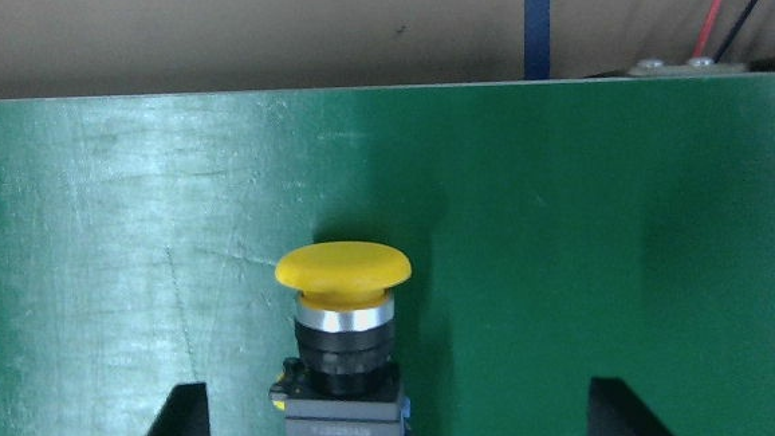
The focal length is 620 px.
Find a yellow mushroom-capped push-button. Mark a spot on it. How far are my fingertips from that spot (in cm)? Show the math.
Where the fingertips would meet: at (395, 399), depth ≈ 16.0 cm
Yellow mushroom-capped push-button: at (338, 277), depth ≈ 17.9 cm
Forward = object depth - fingertip depth = 17.9 - 16.0 = 1.9 cm
Right of the fingertips ≈ -1.5 cm
Down from the fingertips ≈ -2.8 cm
Straight-line distance = sqrt(forward^2 + right^2 + down^2) = sqrt(1.9^2 + (-1.5)^2 + (-2.8)^2) = 3.7 cm
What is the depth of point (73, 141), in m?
0.205
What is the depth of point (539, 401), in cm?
19.5
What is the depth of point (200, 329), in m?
0.206
